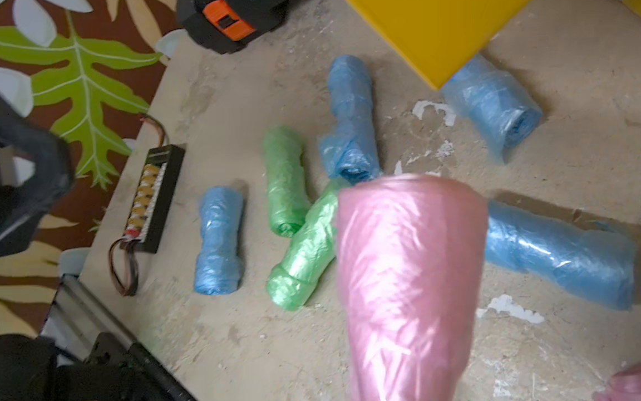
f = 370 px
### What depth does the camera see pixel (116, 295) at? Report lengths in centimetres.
58.3

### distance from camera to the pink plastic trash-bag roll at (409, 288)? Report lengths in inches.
3.0

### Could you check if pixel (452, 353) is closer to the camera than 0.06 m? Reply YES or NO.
NO

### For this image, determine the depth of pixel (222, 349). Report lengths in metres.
0.398

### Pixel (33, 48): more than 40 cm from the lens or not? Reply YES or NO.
YES

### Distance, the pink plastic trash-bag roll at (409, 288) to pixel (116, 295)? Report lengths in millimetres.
594

